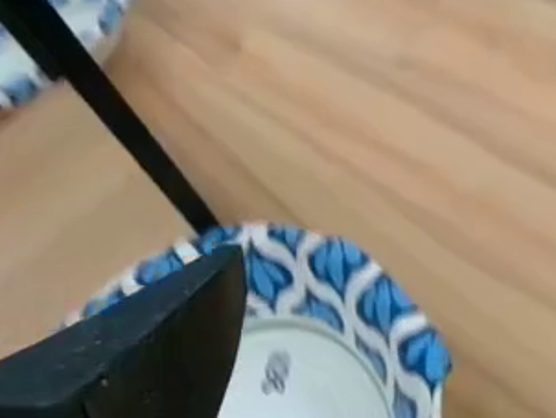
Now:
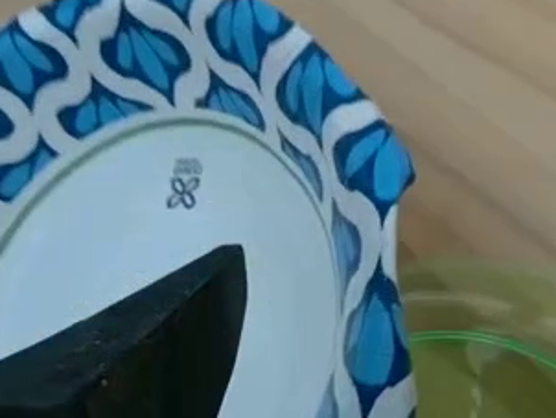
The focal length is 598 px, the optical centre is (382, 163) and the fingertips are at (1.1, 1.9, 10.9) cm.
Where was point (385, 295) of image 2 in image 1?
out of view
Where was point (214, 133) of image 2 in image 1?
[303, 334]
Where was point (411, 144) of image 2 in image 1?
[450, 343]
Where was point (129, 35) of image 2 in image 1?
[251, 262]
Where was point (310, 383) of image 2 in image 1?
out of view
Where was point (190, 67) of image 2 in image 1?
[292, 285]
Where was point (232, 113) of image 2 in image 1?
[319, 318]
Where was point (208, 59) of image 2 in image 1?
[307, 281]
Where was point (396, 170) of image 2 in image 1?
[440, 359]
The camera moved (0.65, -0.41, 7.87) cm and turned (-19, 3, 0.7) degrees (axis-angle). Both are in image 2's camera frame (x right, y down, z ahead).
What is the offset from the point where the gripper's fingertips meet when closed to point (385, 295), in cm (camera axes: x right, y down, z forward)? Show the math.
In image 1: out of view, so can't triangulate
Depth by eye: about 12.2 cm
Right of the camera = (x - centre x) * depth / focal length = (385 - 382) * 12.2 / 598 = 0.1 cm
Down from the camera = (y - centre y) * depth / focal length = (295 - 163) * 12.2 / 598 = 2.7 cm
From the fingertips = (right, down, depth) - fingertips = (0.1, 2.7, 12.2) - (1.1, 1.9, 10.9) = (-1.0, 0.8, 1.3) cm
Between the fingers? maybe
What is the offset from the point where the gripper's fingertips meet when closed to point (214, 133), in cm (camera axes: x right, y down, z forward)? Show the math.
In image 1: (303, 334)
Lens distortion: small
Corrected for the turn = (303, 334) rotated by (19, -3, -0.7) degrees = (275, 133)
Parallax in x = 275 - 214 = 61 px
Pixels from centre = 275 - 382 = -107 px
Depth = (focal length * move right - pixels from centre * move ahead) / parallax = (598 * 0.65 - (-107) * 7.87) / 61 = (388.7 - (-842.09)) / 61 = 1230.79 / 61 = 20.2 cm
Right of the camera = (x - centre x) * depth / focal length = (214 - 382) * 20.2 / 598 = -5.7 cm
Down from the camera = (y - centre y) * depth / focal length = (133 - 163) * 20.2 / 598 = -1.0 cm
From the fingertips = (right, down, depth) - fingertips = (-5.7, -1.0, 20.2) - (1.1, 1.9, 10.9) = (-6.8, -2.9, 9.3) cm
Between the fingers? no
